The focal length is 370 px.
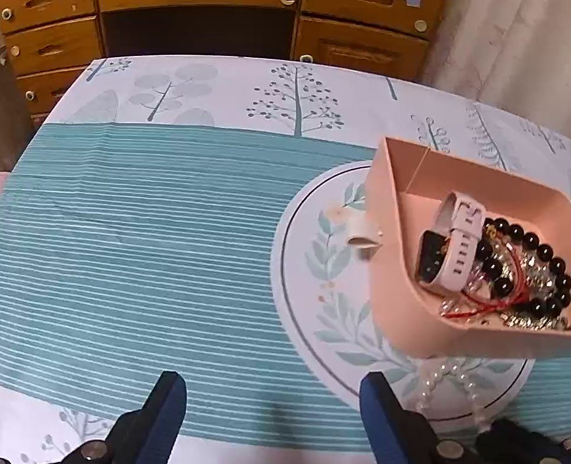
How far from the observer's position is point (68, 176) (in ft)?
0.878

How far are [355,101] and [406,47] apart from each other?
2.301 ft

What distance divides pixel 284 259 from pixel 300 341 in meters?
0.057

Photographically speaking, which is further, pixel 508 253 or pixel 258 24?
pixel 258 24

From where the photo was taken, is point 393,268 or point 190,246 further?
point 190,246

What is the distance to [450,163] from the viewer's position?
25.9 cm

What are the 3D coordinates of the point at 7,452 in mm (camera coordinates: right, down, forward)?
(-168, 125, 140)

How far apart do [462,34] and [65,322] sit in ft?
3.137

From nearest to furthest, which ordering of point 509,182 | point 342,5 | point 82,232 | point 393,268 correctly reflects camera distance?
1. point 393,268
2. point 82,232
3. point 509,182
4. point 342,5

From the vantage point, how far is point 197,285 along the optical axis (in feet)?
0.733

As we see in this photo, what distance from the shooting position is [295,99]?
0.356 meters

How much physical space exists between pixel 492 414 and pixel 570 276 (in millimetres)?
135

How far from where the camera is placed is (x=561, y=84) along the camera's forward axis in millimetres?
486

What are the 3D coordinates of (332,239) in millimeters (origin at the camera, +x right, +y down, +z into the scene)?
(33, 5, 256)

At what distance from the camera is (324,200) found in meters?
0.277

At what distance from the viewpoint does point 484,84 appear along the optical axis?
654 mm

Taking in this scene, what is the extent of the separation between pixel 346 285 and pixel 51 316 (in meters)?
0.196

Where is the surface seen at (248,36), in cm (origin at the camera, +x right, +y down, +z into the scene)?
(-9.6, -54.4, 90.6)

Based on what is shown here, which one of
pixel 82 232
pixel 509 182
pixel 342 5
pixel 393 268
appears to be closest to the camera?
pixel 393 268

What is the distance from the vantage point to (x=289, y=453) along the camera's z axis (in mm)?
170

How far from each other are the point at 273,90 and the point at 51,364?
1.042 feet

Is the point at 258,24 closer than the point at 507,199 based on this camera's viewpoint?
No

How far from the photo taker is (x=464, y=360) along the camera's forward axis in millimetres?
212
